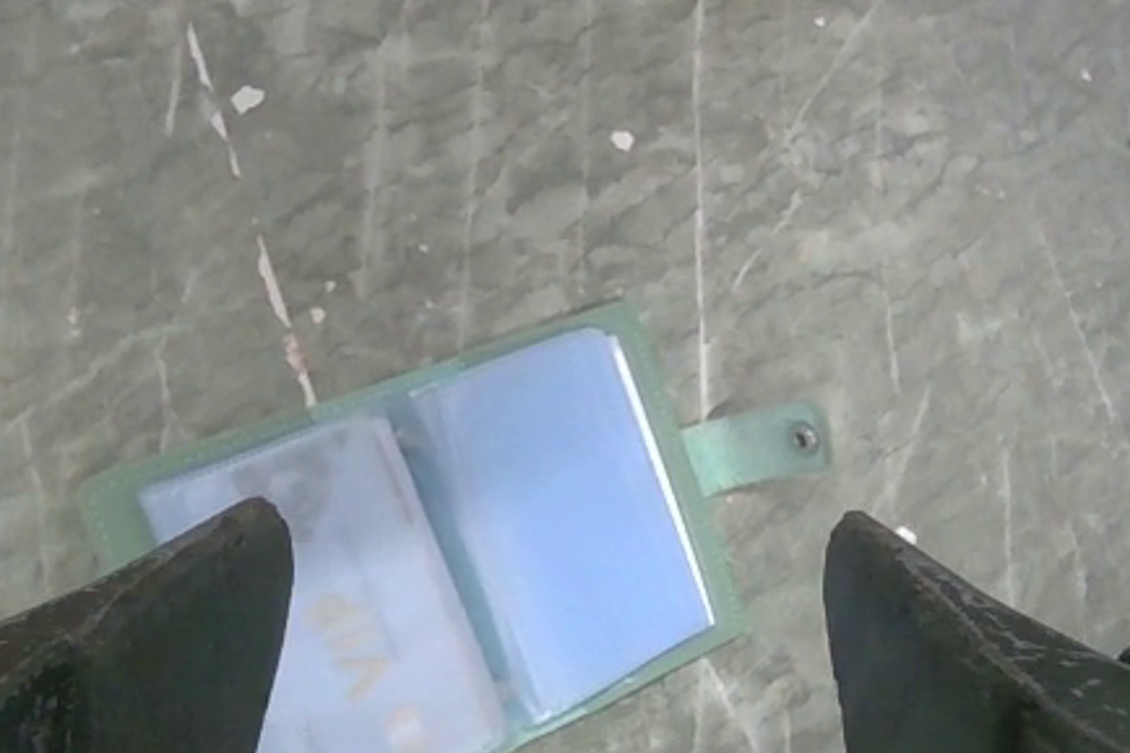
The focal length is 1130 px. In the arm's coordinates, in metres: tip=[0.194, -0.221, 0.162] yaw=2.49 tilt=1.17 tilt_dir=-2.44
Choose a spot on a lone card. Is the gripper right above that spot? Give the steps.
Lone card: at (334, 650)
Spot straight below the gripper: (290, 583)
Error right in the picture ≈ 0.010 m
Error up in the picture ≈ -0.016 m
Picture right, in the arm's axes = (cos(yaw), sin(yaw)) = (cos(2.49), sin(2.49)) = (-0.795, 0.606)
Picture up, in the arm's axes = (-sin(yaw), cos(yaw)) = (-0.606, -0.795)
Move = error right * picture right + error up * picture up = 0.010 * (-0.795, 0.606) + (-0.016) * (-0.606, -0.795) = (0.002, 0.019) m
Target = tip + move = (0.194, -0.221) + (0.002, 0.019) = (0.196, -0.202) m
Length of the move = sqrt(0.002^2 + 0.019^2) = 0.019 m
Lined up (within 0.02 m)? 0.019 < 0.02, so yes
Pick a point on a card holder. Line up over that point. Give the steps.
Card holder: at (438, 571)
Spot straight below the gripper: (290, 583)
Error right in the picture ≈ 0.036 m
Error up in the picture ≈ 0.004 m
Picture right, in the arm's axes = (cos(yaw), sin(yaw)) = (cos(2.49), sin(2.49)) = (-0.795, 0.606)
Picture up, in the arm's axes = (-sin(yaw), cos(yaw)) = (-0.606, -0.795)
Move = error right * picture right + error up * picture up = 0.036 * (-0.795, 0.606) + 0.004 * (-0.606, -0.795) = (-0.031, 0.019) m
Target = tip + move = (0.194, -0.221) + (-0.031, 0.019) = (0.163, -0.202) m
Length of the move = sqrt((-0.031)^2 + 0.019^2) = 0.036 m
Lined up before the move (within 0.02 m)? 0.036 >= 0.02, so no
